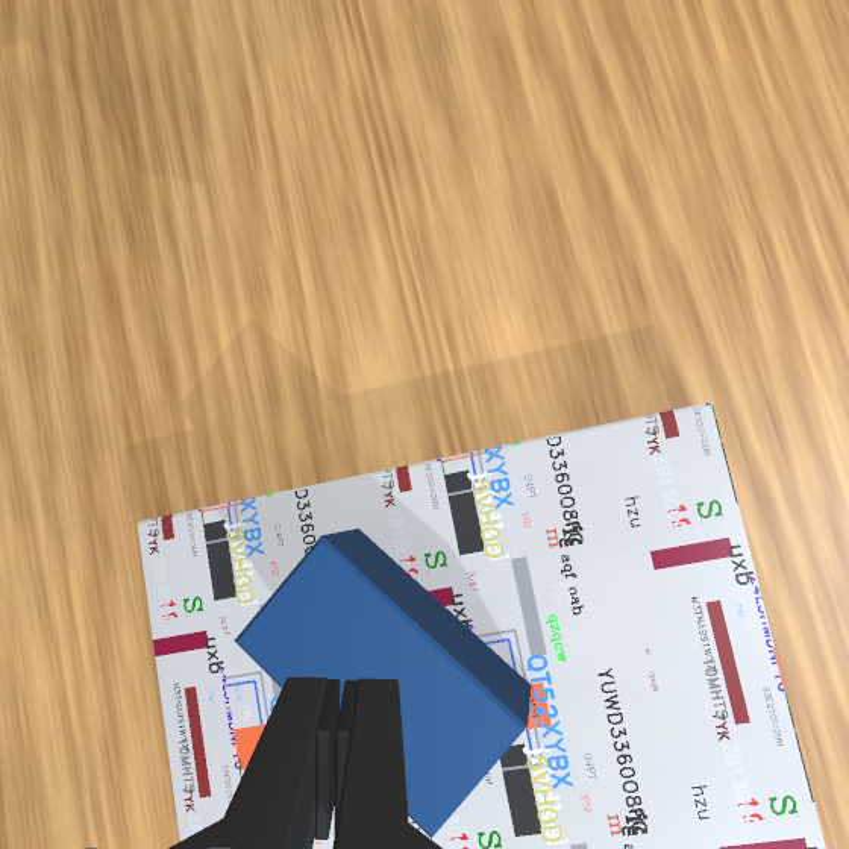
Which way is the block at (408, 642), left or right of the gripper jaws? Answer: right
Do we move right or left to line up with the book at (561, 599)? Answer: right
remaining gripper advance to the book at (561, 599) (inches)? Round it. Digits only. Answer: 4
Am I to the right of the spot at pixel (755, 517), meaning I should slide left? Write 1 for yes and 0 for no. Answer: 0
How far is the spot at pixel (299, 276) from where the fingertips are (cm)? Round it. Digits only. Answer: 19
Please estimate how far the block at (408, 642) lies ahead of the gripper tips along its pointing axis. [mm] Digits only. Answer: 63
